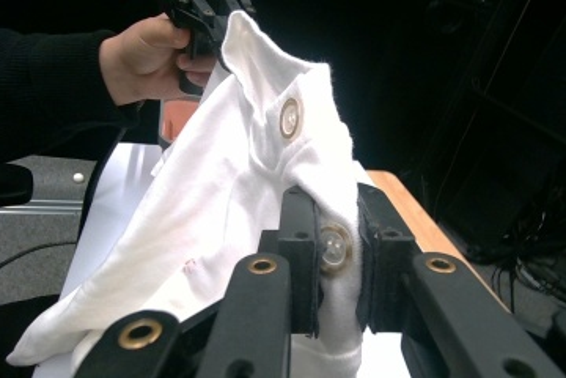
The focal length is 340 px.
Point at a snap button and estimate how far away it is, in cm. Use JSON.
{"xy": [335, 240], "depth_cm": 9.0}
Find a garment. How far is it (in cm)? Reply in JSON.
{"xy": [38, 96], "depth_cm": 34.3}
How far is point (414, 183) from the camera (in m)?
1.654
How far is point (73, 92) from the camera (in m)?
0.345
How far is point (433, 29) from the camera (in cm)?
130.1
